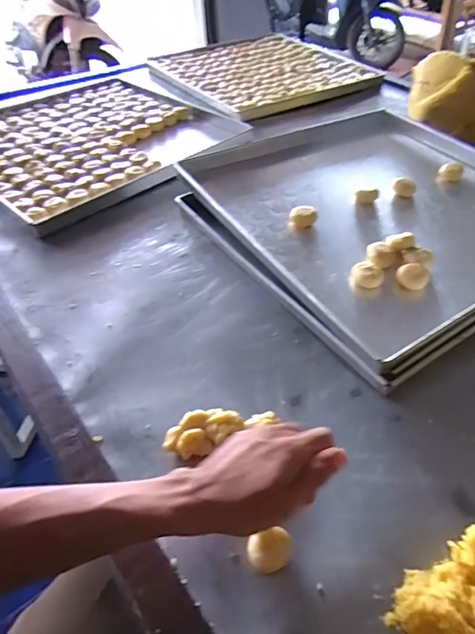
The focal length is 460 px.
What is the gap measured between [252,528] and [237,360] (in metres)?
0.248

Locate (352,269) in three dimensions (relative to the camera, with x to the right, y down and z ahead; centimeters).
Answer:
(15.6, -6.5, 61.2)

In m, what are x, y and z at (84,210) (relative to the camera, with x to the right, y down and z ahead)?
(-0.256, -0.182, 0.814)

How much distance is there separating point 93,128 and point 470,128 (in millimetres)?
827

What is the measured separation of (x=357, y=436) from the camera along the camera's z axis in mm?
497

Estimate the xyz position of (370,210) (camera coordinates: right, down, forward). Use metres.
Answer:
(0.214, -0.171, 0.720)

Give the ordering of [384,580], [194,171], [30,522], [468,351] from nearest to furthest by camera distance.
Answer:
[30,522] → [384,580] → [468,351] → [194,171]

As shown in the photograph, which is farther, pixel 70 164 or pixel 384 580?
pixel 70 164

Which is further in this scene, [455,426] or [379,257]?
[379,257]

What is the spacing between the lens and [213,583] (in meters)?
0.407

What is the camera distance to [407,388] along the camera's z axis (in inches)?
20.61

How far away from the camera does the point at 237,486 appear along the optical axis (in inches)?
14.51

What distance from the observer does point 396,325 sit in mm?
543

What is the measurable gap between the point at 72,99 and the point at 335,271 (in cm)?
88.3

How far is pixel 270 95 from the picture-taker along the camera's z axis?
1.163 metres

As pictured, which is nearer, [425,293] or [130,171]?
[425,293]

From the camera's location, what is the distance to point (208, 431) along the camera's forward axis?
0.480 metres

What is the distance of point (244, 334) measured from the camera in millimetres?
611

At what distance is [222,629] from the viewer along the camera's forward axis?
0.384 metres

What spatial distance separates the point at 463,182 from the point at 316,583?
68.0 centimetres

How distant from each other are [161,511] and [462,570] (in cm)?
24.4

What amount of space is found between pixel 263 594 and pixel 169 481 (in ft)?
0.416

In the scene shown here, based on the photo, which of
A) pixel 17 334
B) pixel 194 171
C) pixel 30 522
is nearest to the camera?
pixel 30 522
